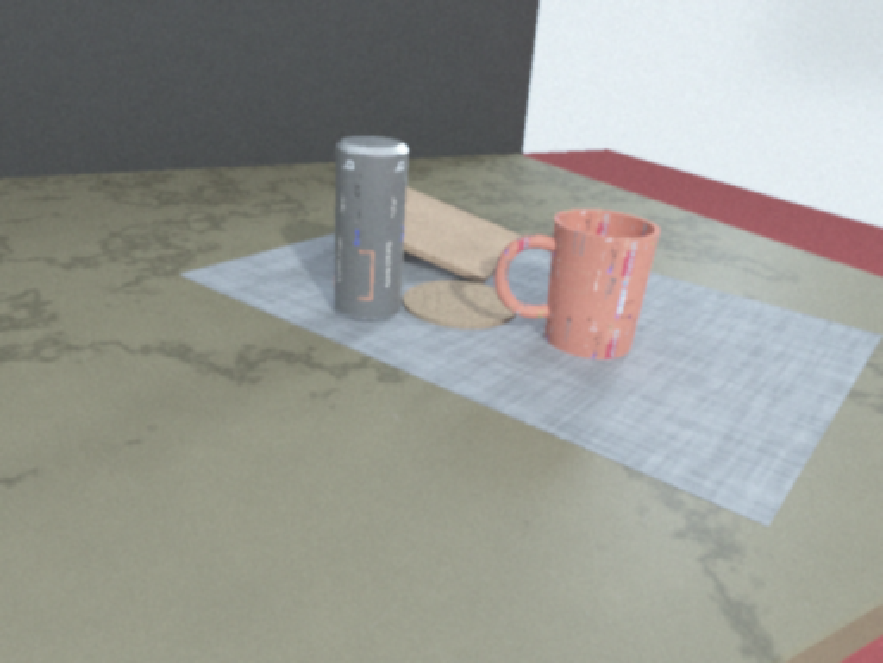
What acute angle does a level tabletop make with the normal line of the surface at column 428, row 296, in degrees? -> 90 degrees
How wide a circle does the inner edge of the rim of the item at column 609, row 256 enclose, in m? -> 0.07 m
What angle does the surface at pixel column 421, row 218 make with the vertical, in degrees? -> 77 degrees
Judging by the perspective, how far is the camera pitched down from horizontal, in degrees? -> 24 degrees
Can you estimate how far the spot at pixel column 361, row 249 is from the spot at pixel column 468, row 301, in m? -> 0.11 m
